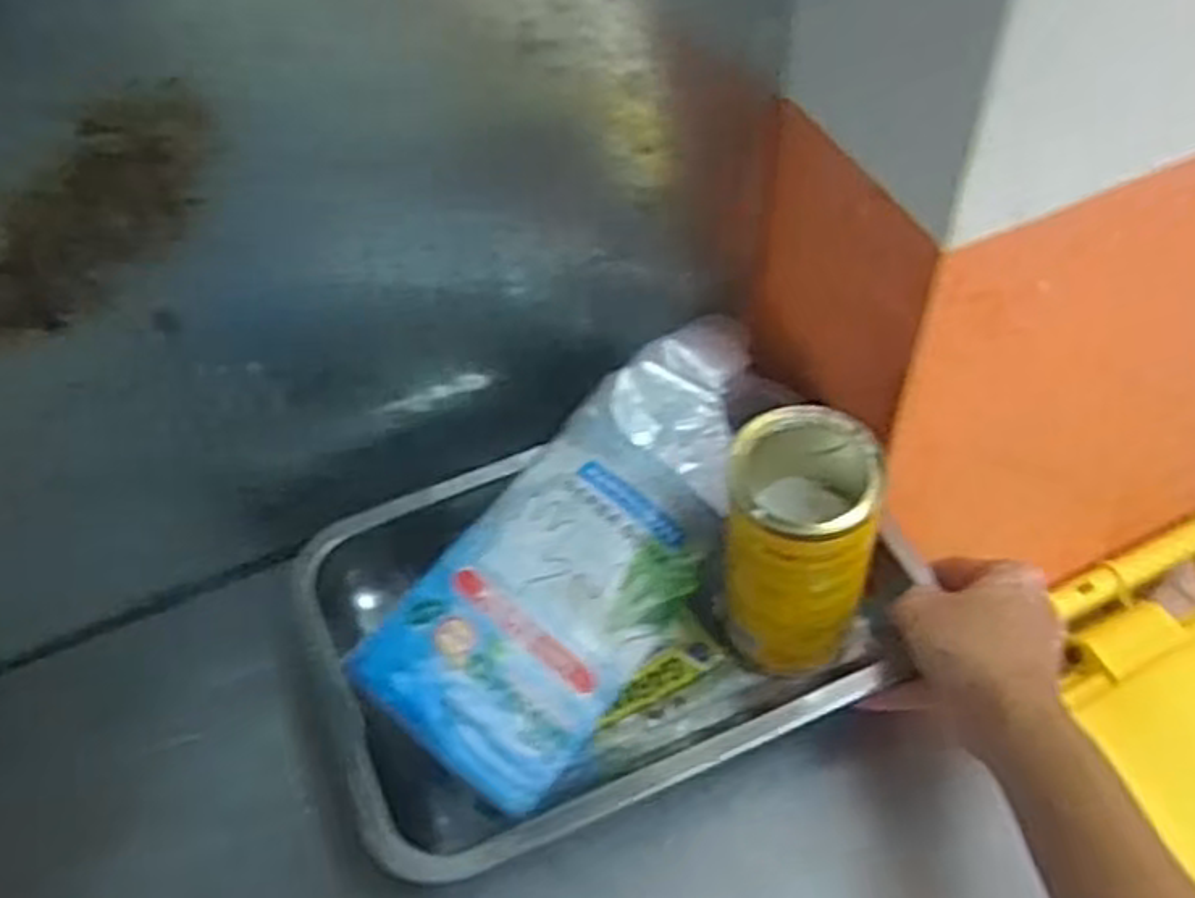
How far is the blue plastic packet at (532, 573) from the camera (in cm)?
58.8
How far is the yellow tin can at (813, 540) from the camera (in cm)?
56.7
